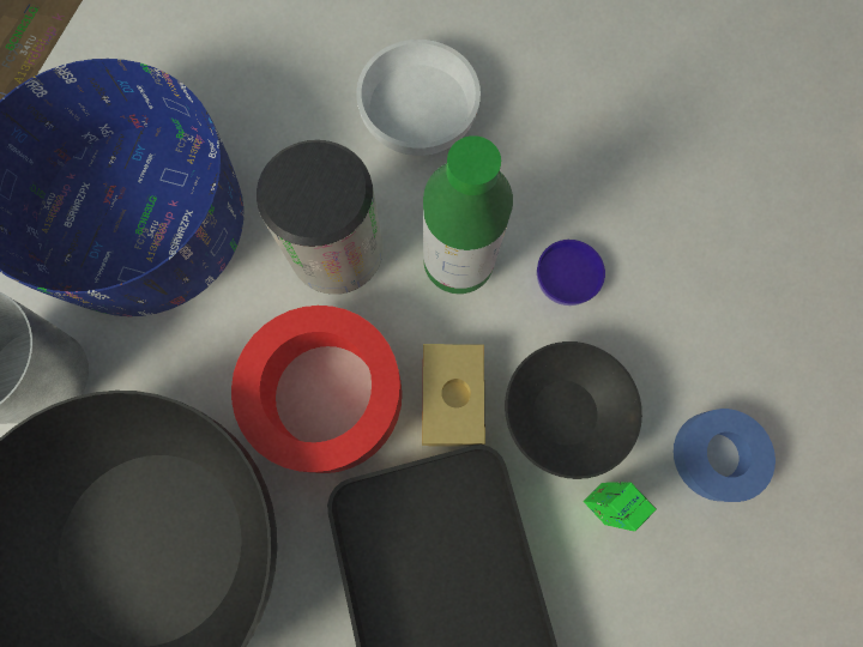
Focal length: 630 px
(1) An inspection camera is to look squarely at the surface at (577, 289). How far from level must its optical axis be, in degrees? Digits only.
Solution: 90
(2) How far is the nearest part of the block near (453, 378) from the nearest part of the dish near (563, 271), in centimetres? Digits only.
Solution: 6.7
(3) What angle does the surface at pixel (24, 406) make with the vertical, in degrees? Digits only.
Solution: 5
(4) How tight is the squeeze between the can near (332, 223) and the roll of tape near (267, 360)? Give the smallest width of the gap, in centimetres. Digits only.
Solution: 2.2
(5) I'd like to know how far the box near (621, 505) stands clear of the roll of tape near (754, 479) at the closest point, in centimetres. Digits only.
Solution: 4.8
